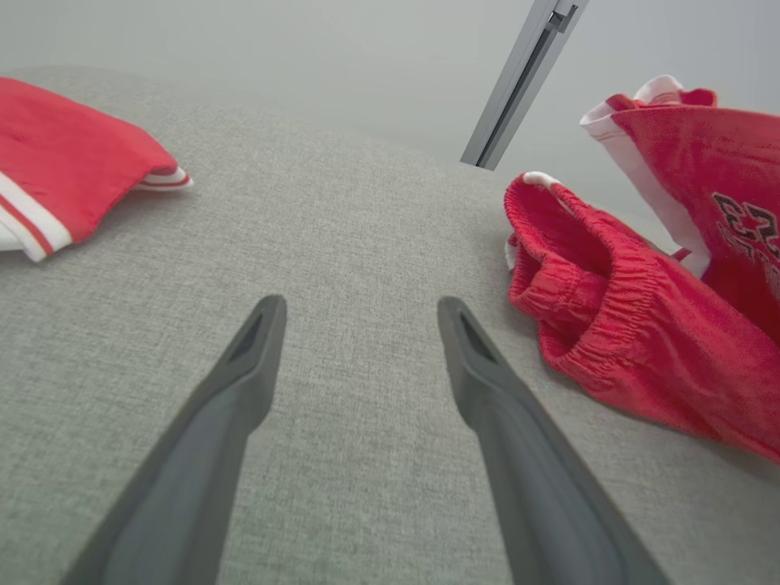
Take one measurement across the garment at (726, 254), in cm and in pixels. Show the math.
Real size ≈ 13.5 cm
Endpoints: (665, 423), (777, 117)
Size in pixels = √((777 − 665)² + (423 − 117)²) = 326 px
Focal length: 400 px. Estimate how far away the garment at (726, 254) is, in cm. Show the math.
Depth = focal length × real size ÷ size in pixels = 400 × 13.5 ÷ 326 = 16.6 cm
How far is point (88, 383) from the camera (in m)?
0.136
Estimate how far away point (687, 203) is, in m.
0.189
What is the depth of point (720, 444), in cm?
19.0
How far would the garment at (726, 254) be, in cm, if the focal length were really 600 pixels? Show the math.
Depth = focal length × real size ÷ size in pixels = 600 × 13.5 ÷ 326 = 24.8 cm
